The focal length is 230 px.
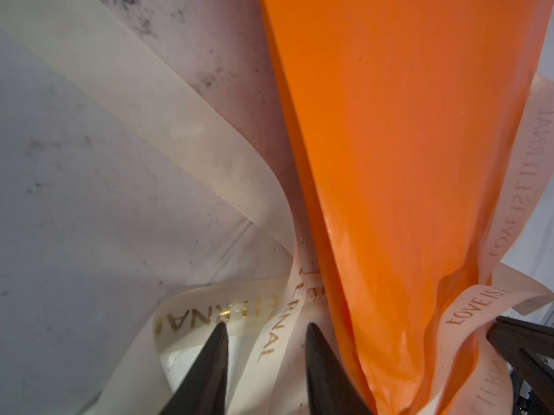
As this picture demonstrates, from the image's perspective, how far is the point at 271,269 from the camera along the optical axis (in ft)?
0.39

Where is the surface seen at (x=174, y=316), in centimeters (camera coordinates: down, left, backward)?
(4.2, 4.3, -9.7)

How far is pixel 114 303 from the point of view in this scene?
0.279ft

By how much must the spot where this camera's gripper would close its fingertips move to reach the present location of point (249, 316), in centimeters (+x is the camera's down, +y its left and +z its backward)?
(0.0, 1.0, -2.0)

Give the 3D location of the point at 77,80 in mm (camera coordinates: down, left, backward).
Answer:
(-38, 63, -71)

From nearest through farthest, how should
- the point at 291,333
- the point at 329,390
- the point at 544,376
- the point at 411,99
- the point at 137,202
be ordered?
the point at 329,390
the point at 137,202
the point at 411,99
the point at 291,333
the point at 544,376

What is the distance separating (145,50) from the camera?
0.08 m

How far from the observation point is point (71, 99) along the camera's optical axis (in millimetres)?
71

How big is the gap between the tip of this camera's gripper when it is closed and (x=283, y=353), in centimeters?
4.3

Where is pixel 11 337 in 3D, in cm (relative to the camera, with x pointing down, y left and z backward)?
(3.8, 8.4, -7.1)

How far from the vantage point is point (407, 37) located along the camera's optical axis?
101 mm

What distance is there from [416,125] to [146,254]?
13.0cm

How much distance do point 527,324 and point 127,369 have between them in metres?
0.24

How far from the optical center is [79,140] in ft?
0.24

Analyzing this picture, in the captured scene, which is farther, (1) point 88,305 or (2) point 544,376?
(2) point 544,376

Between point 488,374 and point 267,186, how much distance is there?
21.0 cm

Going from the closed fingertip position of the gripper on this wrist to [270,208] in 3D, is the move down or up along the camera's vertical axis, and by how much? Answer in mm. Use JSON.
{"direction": "up", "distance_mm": 50}

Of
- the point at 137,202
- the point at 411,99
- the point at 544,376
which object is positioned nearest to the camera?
the point at 137,202

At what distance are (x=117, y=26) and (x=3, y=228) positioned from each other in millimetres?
69

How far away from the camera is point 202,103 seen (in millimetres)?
92

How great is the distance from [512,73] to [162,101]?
0.22m

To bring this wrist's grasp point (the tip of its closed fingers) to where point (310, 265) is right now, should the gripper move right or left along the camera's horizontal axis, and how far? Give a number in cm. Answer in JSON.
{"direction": "right", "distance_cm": 2.2}

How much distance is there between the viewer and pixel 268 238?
0.12 metres

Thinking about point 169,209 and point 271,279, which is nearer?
point 169,209

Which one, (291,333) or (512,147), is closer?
(291,333)

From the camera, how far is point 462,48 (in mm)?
127

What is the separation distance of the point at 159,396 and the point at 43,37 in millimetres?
126
